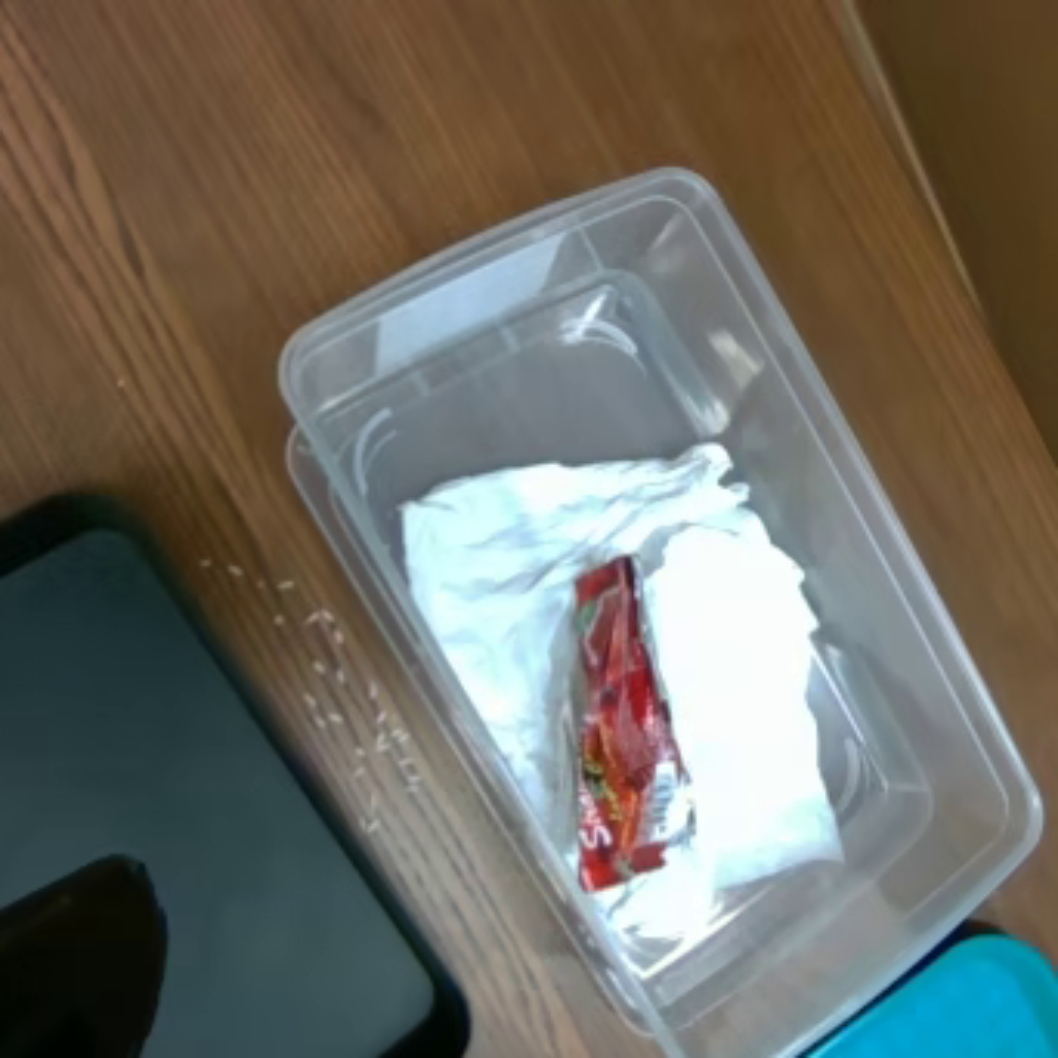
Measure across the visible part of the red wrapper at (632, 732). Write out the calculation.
Actual span ≈ 13.0 cm
Opposite edges: (628, 561), (636, 873)
Apparent span = √((636 − 628)² + (873 − 561)²) = 312 px
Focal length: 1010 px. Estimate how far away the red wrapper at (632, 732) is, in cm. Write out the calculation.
Distance = focal length × actual span / apparent span = 1010 × 13.0 / 312 = 42.1 cm
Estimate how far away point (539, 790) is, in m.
0.432
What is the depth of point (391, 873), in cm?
42.9
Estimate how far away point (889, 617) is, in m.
0.443
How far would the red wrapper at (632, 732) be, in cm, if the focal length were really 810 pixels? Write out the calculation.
Distance = focal length × actual span / apparent span = 810 × 13.0 / 312 = 33.8 cm
